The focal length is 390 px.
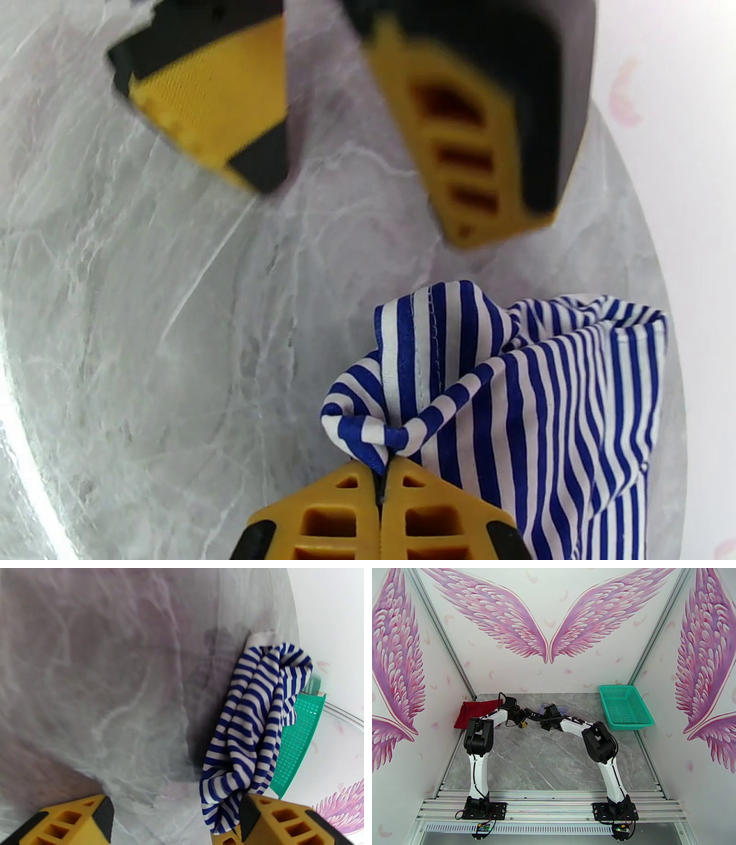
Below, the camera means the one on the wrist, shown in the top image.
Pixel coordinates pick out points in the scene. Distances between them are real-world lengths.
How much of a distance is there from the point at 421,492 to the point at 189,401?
0.08 metres

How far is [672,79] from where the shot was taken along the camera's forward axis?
0.20 metres

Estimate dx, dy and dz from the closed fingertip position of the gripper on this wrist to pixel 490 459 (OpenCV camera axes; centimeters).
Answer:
(3.5, 1.1, 2.8)

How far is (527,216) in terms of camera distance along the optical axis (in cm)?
6.4

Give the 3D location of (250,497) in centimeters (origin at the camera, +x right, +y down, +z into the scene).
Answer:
(-4.3, 7.1, 10.8)

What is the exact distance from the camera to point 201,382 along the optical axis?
4.37 inches

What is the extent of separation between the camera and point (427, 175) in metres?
0.07

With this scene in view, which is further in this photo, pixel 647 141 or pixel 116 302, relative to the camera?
pixel 647 141

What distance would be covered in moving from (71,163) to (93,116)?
2.2cm

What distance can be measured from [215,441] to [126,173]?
98 millimetres

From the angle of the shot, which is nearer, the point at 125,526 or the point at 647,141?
the point at 125,526

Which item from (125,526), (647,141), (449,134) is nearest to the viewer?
(449,134)

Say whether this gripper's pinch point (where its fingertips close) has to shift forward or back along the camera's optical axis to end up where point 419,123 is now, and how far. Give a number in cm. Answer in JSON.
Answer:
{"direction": "back", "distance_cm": 3.8}

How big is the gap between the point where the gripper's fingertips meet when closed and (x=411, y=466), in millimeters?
10

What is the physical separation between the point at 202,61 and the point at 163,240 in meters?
0.06

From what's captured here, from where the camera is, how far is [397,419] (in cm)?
10.1

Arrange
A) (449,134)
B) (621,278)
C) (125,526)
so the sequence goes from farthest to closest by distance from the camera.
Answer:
(621,278) > (125,526) > (449,134)

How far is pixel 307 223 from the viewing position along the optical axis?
13.8cm

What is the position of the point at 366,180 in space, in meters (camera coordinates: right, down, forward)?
(-0.005, -0.041, 0.153)

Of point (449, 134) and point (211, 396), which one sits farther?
point (211, 396)

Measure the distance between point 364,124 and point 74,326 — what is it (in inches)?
5.54

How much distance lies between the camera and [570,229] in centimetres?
20.8

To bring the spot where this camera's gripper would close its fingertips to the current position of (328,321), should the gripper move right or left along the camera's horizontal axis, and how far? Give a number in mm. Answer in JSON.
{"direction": "left", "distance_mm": 20}

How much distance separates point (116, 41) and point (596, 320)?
10.32 inches

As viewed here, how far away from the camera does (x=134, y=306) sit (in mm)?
106

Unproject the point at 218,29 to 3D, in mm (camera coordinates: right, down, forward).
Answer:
(-47, -73, 86)

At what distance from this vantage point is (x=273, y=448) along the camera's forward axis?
0.12 metres
